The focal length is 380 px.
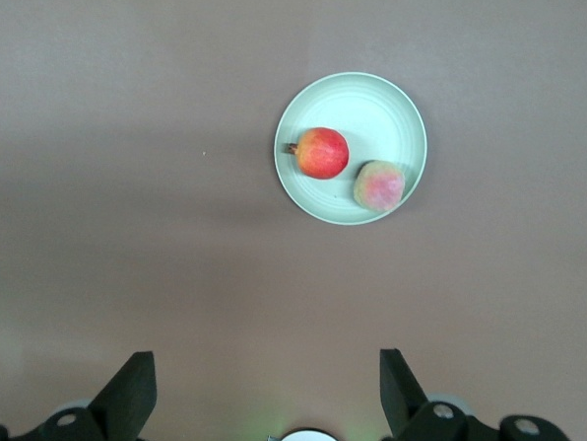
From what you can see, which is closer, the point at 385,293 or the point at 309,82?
the point at 309,82

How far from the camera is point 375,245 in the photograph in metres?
0.63

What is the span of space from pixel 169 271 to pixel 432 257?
455 millimetres

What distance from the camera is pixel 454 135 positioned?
22.31 inches

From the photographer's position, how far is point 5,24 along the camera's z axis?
59.3 cm

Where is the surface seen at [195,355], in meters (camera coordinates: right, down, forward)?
(-0.187, 0.258, 0.728)

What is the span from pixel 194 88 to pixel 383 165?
1.028ft

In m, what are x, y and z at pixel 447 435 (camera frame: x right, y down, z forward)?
(0.038, 0.053, 0.094)

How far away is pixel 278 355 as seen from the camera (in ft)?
2.32

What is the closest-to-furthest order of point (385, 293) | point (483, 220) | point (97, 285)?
point (483, 220) < point (385, 293) < point (97, 285)

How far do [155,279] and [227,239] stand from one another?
0.16 meters

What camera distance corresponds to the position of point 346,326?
675 mm

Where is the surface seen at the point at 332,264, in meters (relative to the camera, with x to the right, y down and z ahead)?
(0.066, 0.075, 0.646)

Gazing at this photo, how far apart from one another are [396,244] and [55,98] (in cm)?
60.8

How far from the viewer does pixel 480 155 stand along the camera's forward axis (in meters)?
0.57

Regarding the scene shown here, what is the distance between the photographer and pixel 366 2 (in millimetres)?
530

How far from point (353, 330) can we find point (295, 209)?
0.785ft

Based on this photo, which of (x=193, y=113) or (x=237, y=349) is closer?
(x=193, y=113)

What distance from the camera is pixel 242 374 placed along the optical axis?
0.73 m

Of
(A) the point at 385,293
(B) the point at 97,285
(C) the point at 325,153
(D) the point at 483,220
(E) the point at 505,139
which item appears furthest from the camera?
(B) the point at 97,285

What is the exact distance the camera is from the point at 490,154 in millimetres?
568

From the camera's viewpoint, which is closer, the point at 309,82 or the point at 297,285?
the point at 309,82

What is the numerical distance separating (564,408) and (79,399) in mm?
938
